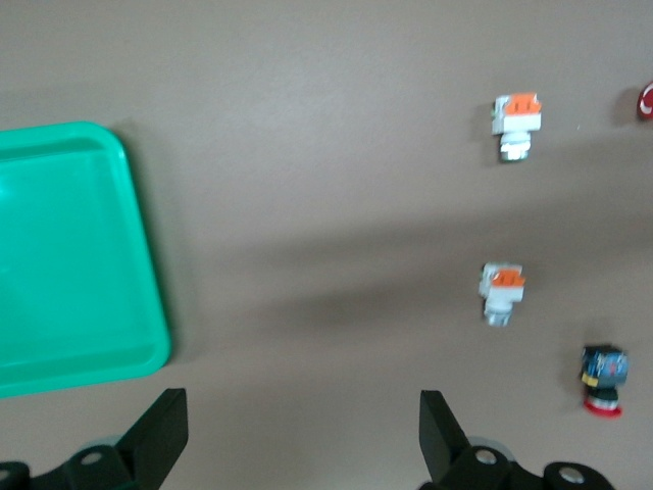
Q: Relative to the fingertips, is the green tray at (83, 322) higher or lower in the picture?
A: The green tray at (83, 322) is higher in the picture.
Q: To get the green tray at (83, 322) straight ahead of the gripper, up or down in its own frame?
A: It's down.
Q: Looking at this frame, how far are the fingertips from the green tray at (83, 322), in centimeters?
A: The green tray at (83, 322) is 37.8 cm away.
